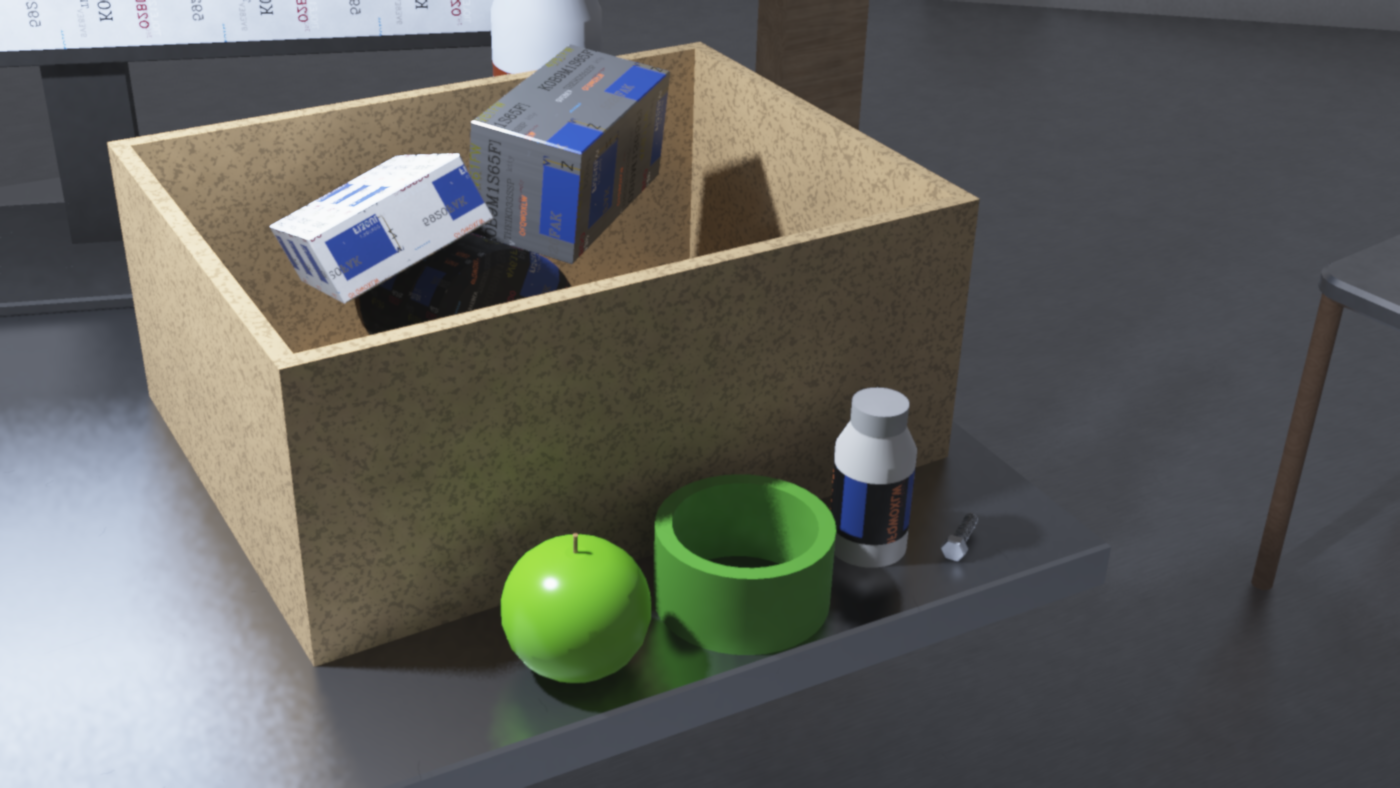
the depth at the box at pixel (568, 150), in cm? 90.7 centimeters
How far away does the bolt at pixel (959, 539) sit from the point where this was shot, in cm? 90.2 centimeters
Tell me: the point at (58, 11) or the point at (735, 521), which is nearer the camera? the point at (735, 521)
what is distance of the bottle at pixel (873, 480) to the camera
I need it in cm. 87.0 centimeters
How far is the point at (126, 324) from me, looking through this camera, in cm? 111.4 centimeters
What distance separates the point at (463, 489) from the camera, in cm? 81.4 centimeters
